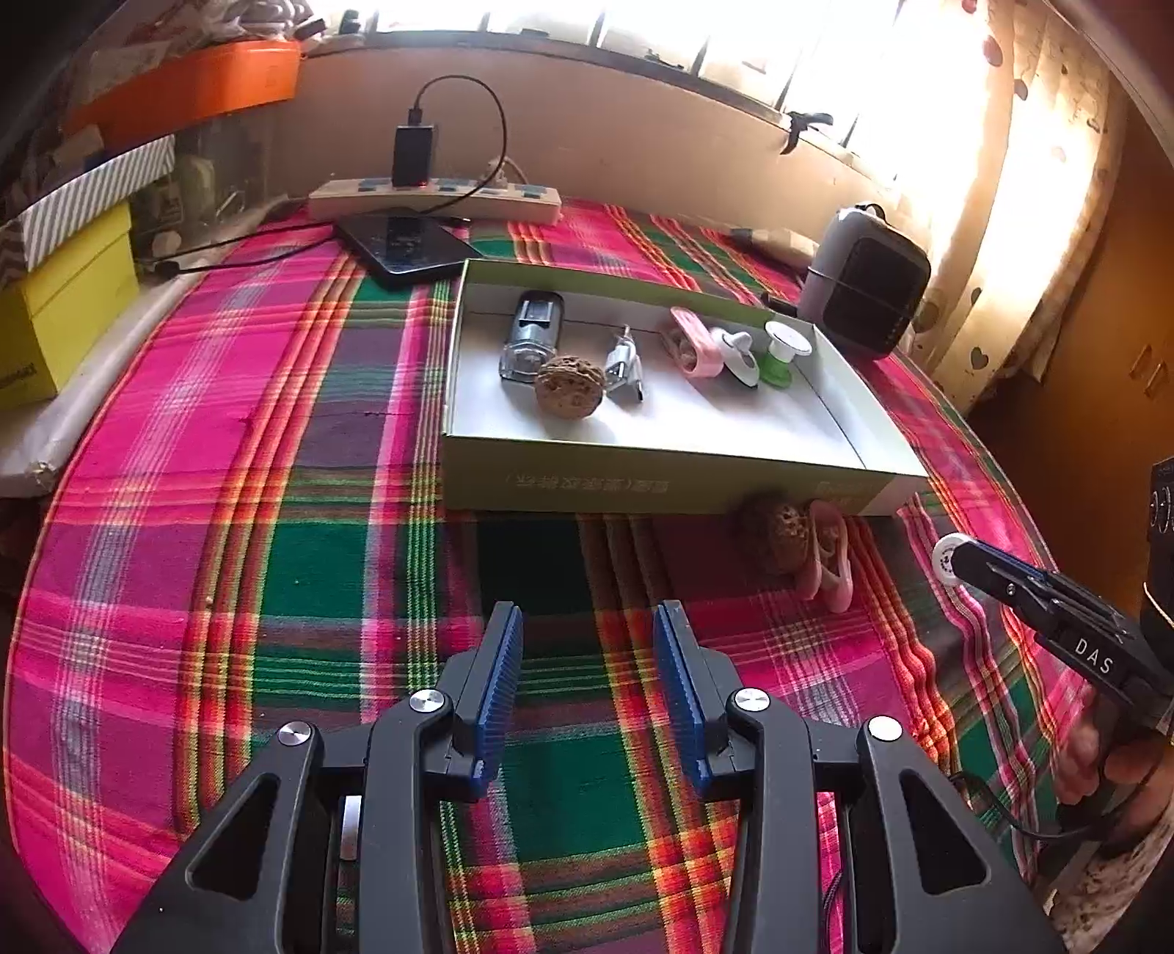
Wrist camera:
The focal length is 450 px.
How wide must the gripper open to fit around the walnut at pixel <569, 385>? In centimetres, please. 2.9 cm
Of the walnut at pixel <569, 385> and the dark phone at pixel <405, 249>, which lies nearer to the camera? the walnut
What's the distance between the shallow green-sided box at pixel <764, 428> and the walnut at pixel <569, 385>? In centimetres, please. 12.0 cm
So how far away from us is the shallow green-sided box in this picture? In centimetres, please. 23.8 cm
